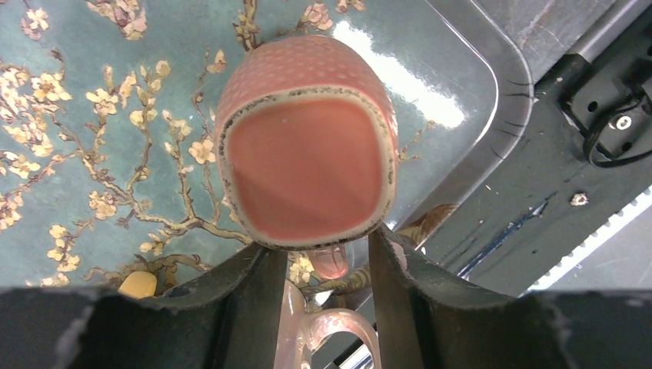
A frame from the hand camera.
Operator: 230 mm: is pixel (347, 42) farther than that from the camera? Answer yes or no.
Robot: no
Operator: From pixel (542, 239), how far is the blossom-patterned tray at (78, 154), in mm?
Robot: 307
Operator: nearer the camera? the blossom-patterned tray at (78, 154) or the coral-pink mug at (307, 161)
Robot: coral-pink mug
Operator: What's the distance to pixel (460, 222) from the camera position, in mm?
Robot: 232
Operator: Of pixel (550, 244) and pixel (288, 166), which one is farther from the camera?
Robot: pixel (550, 244)
